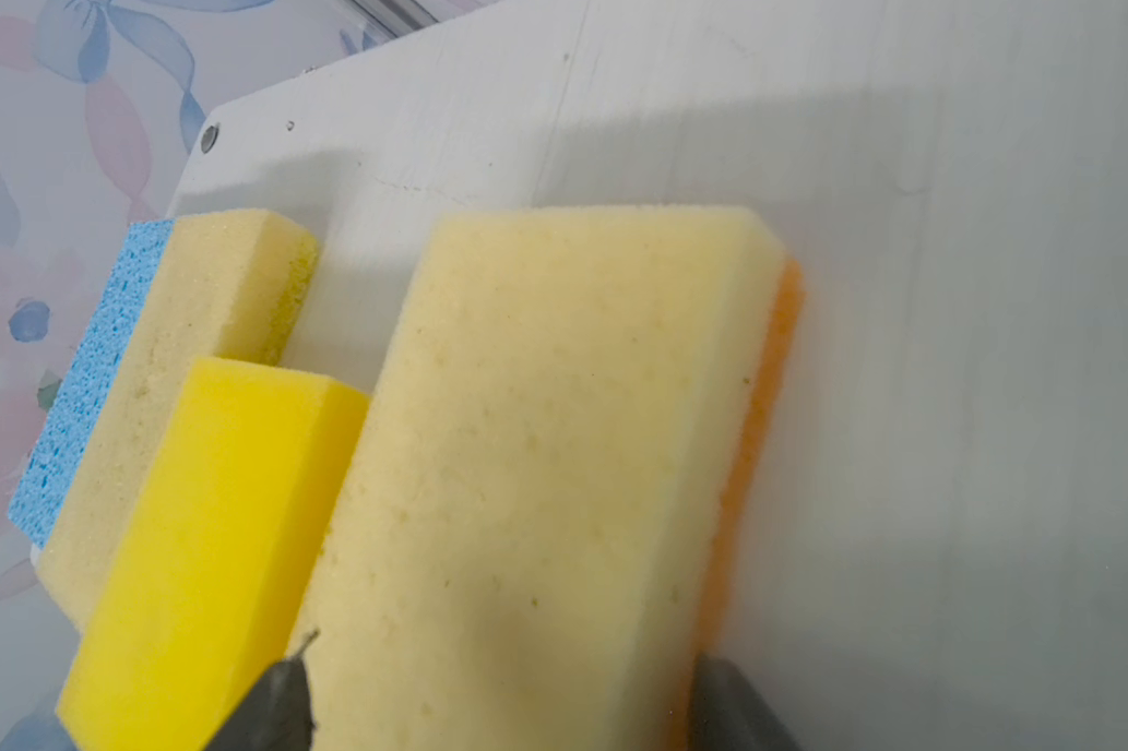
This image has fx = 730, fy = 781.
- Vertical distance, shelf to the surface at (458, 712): 20 millimetres.
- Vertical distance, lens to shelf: 104 millimetres.
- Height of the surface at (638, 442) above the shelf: 20 millimetres.
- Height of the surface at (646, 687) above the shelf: 15 millimetres.
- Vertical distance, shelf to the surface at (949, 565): 0 millimetres.
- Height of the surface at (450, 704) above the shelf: 20 millimetres.
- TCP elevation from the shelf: 25 millimetres.
